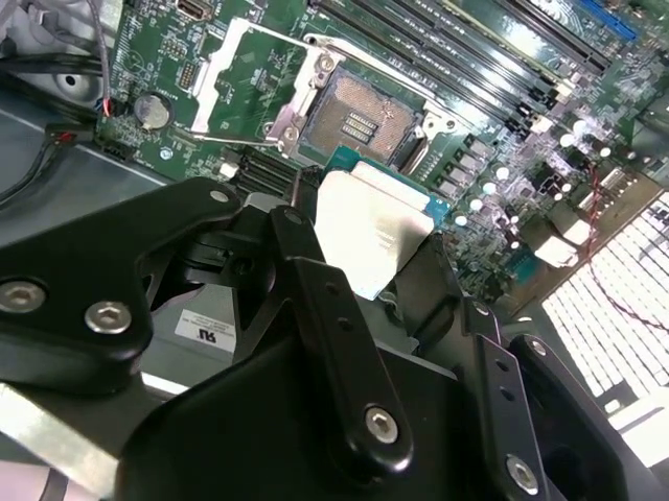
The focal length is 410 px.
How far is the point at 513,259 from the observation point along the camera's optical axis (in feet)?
0.994

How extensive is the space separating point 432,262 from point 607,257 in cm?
17.1

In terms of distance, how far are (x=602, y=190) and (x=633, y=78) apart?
0.065 metres

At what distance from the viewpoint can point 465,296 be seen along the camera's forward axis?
0.124 meters

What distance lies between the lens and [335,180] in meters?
0.136

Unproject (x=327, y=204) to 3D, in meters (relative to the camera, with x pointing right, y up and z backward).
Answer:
(-0.002, 0.015, -0.141)

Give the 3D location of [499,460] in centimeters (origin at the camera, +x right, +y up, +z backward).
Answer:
(2.7, -3.5, -6.7)

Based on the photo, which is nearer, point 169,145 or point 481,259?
point 169,145

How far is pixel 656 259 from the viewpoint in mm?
221

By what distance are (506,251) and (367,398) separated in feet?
0.874

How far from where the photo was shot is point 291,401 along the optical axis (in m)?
0.068

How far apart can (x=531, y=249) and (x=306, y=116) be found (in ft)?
0.556

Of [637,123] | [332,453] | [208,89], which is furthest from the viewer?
[637,123]

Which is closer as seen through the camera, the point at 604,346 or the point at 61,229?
the point at 61,229

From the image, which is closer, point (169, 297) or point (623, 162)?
point (169, 297)

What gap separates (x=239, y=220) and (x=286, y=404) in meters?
0.056

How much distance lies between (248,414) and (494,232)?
10.43 inches

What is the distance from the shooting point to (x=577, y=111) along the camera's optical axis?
242 millimetres

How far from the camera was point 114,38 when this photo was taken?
0.745ft

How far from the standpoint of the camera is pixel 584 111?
0.795 feet

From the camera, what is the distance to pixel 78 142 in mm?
251

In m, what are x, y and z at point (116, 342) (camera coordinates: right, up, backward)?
(-0.031, -0.014, -0.060)

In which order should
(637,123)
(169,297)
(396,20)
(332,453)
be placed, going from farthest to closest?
(637,123) > (396,20) > (169,297) > (332,453)
